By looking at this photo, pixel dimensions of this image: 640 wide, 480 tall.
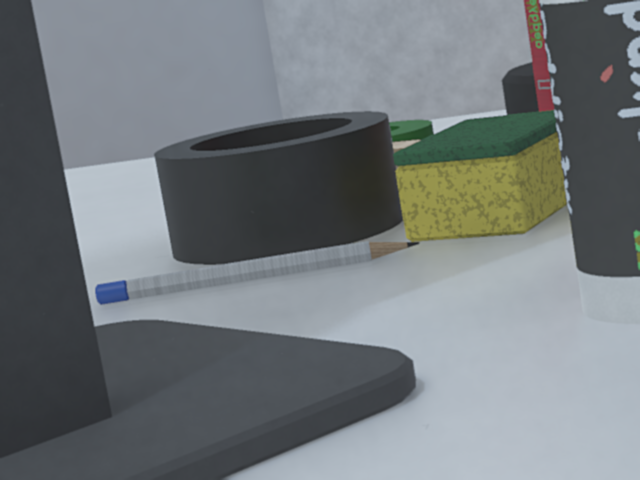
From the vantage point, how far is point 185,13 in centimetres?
453.8

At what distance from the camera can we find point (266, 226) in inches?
28.61

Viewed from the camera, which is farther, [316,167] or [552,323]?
[316,167]

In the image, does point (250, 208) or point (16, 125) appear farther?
point (250, 208)

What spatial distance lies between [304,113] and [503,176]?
4.236 metres

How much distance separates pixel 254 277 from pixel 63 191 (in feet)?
0.749

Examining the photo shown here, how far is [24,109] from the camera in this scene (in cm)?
45.8

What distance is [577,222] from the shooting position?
53.4 cm

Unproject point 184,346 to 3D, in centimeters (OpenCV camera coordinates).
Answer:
(-4.4, 3.5, 55.2)

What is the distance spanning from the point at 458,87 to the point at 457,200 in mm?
3987

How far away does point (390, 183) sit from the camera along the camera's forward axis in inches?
29.81

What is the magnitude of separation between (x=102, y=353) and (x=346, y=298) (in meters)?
0.108

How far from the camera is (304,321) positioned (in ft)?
1.979

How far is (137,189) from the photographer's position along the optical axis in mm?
1028

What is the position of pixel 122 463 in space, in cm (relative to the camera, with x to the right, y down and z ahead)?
(-5.1, 5.8, 43.4)

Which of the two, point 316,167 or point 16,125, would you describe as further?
point 316,167

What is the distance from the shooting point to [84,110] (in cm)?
413.5
